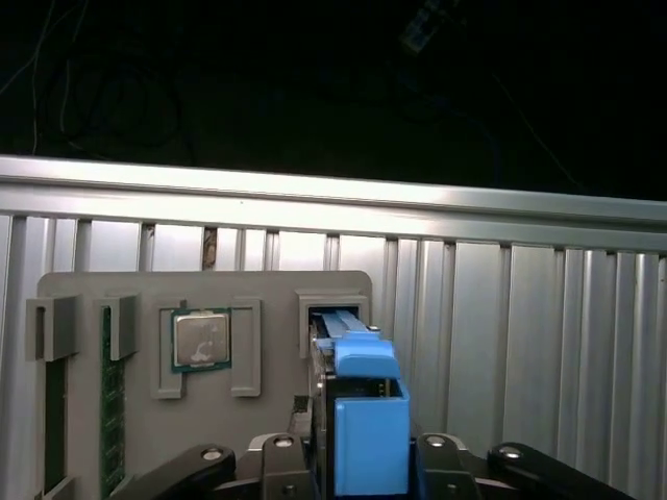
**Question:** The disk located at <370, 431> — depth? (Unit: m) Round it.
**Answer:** Its depth is about 0.11 m.

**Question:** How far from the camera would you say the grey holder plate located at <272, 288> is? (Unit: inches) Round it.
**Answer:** It's roughly 10 in from the lens.

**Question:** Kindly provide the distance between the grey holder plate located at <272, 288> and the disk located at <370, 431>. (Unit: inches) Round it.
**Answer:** I'd say 6 in.

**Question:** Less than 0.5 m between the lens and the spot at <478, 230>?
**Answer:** yes

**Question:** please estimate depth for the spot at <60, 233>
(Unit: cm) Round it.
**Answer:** The spot at <60, 233> sits about 26 cm away.

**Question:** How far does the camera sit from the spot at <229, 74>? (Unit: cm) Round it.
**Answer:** Estimated at 108 cm.

